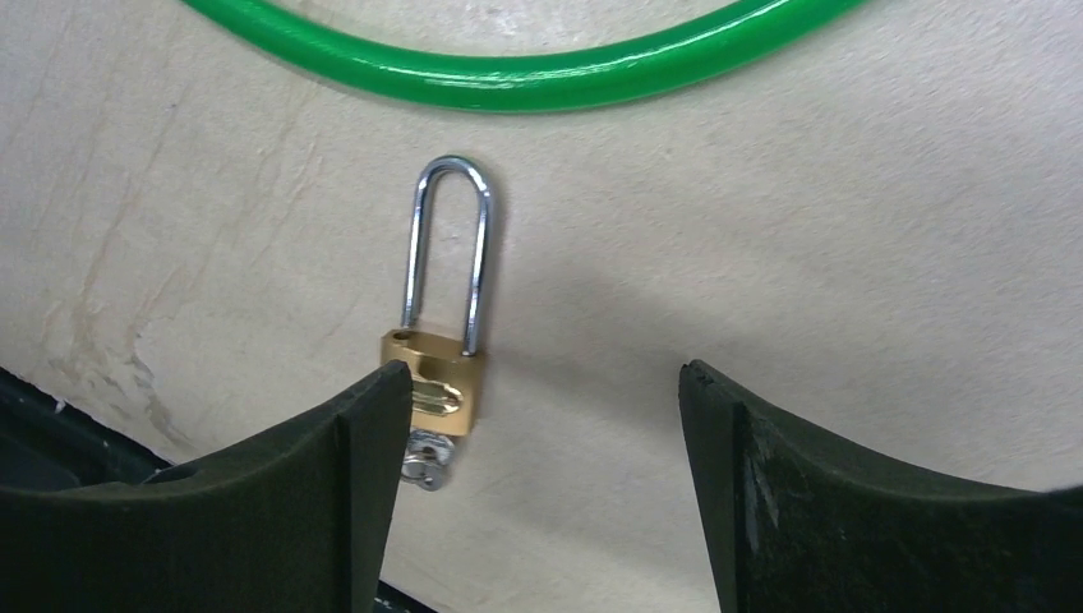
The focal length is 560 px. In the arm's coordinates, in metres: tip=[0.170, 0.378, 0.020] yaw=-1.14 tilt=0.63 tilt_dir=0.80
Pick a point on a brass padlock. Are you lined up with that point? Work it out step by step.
Brass padlock: at (441, 383)
Spot straight below the gripper: (556, 356)
Error right in the picture ≈ -0.032 m
Error up in the picture ≈ -0.007 m
Picture right, in the arm's axes = (cos(yaw), sin(yaw)) = (cos(-1.14), sin(-1.14)) = (0.418, -0.909)
Picture up, in the arm's axes = (-sin(yaw), cos(yaw)) = (0.909, 0.418)
Move = error right × picture right + error up × picture up = -0.032 × (0.418, -0.909) + (-0.007) × (0.909, 0.418) = (-0.020, 0.026) m
New position = tip + move = (0.170, 0.378) + (-0.020, 0.026) = (0.150, 0.404) m
Distance to move = √((-0.020)² + 0.026²) = 0.033 m
Lined up (within 0.02 m)? 0.033 ≥ 0.02, so no
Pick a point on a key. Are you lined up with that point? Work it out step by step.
Key: at (428, 462)
Spot straight below the gripper: (556, 356)
Error right in the picture ≈ -0.043 m
Error up in the picture ≈ -0.042 m
Picture right, in the arm's axes = (cos(yaw), sin(yaw)) = (cos(-1.14), sin(-1.14)) = (0.418, -0.909)
Picture up, in the arm's axes = (-sin(yaw), cos(yaw)) = (0.909, 0.418)
Move = error right × picture right + error up × picture up = -0.043 × (0.418, -0.909) + (-0.042) × (0.909, 0.418) = (-0.056, 0.022) m
New position = tip + move = (0.170, 0.378) + (-0.056, 0.022) = (0.114, 0.400) m
Distance to move = √((-0.056)² + 0.022²) = 0.060 m
Lined up (within 0.02 m)? 0.060 ≥ 0.02, so no
